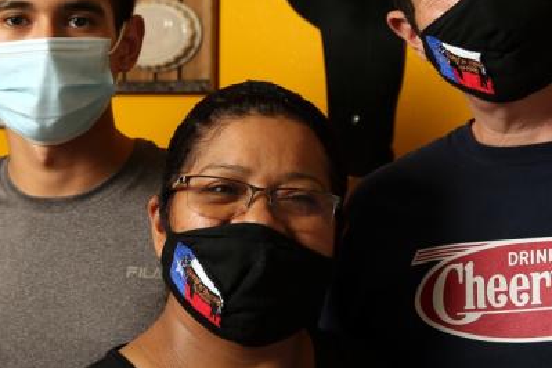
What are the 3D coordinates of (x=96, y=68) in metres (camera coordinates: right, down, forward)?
(-0.27, -0.17, 1.60)

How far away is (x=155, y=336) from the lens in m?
1.35

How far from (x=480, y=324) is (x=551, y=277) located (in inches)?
4.1

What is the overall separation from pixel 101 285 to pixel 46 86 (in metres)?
0.30

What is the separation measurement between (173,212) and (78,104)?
1.08ft

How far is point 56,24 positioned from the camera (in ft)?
5.24

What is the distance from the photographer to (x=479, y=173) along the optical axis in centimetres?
145

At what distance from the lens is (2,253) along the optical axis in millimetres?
1612

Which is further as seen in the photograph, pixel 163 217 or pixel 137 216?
pixel 137 216

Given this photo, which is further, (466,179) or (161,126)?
(161,126)

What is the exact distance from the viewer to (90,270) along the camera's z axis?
1580 mm

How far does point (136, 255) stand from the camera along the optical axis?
1.59 m

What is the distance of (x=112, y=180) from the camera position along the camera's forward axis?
5.42 feet

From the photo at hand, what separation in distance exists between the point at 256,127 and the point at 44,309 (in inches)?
18.0

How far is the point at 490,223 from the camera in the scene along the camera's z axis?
1.42 meters

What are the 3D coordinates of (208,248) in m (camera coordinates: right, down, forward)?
(-0.08, 0.08, 1.28)

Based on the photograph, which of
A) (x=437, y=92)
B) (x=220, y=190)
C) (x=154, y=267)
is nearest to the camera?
(x=220, y=190)

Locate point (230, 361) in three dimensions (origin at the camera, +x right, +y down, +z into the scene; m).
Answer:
(-0.06, 0.21, 1.32)

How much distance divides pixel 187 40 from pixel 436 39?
81cm

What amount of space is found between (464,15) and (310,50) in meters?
0.69

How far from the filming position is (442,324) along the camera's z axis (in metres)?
1.42

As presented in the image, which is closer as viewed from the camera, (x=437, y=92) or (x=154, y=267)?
(x=154, y=267)

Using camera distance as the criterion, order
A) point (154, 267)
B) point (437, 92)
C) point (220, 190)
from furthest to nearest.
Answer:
point (437, 92)
point (154, 267)
point (220, 190)
